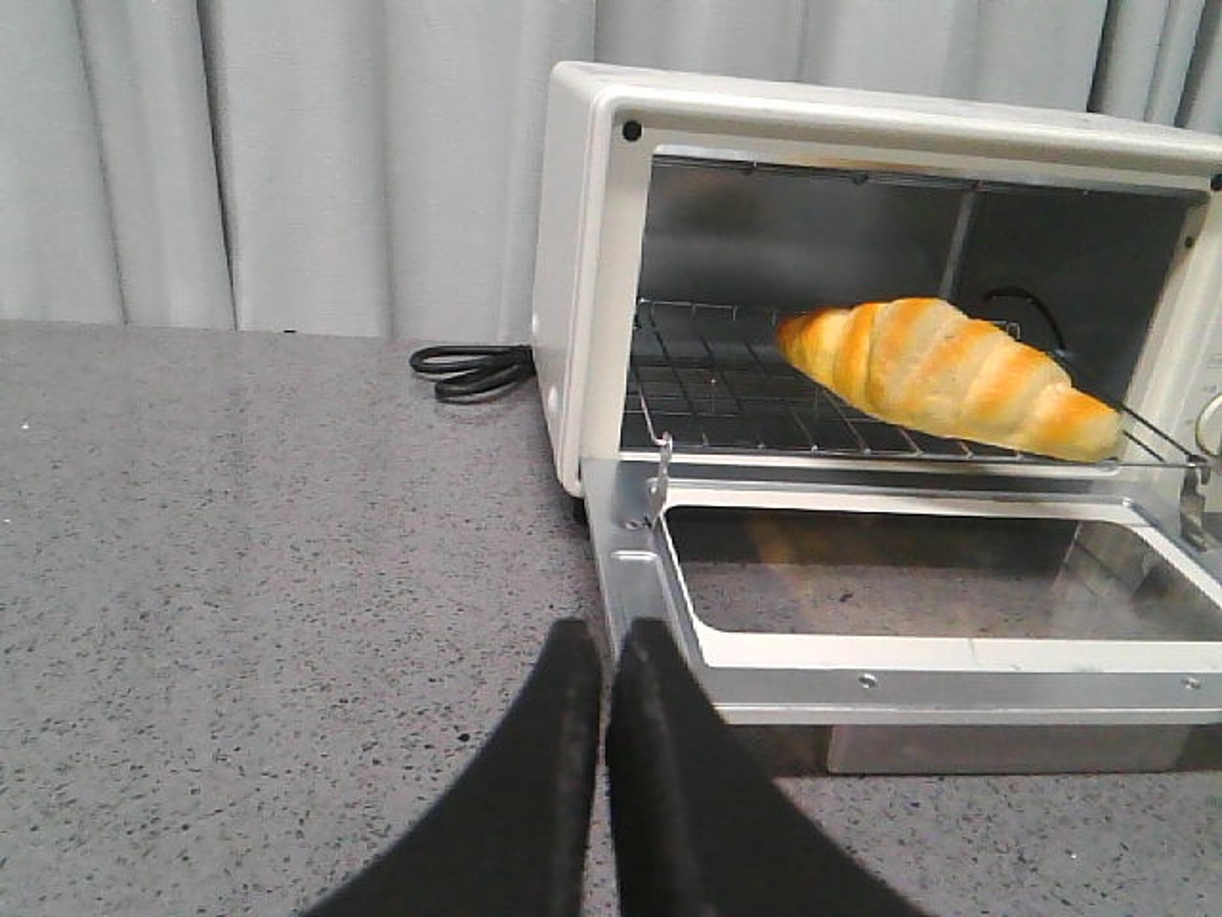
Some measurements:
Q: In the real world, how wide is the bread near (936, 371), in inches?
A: About 2.1 in.
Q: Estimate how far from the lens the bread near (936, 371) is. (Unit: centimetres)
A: Roughly 39.9 cm from the viewpoint.
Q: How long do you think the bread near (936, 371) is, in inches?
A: close to 6.0 in
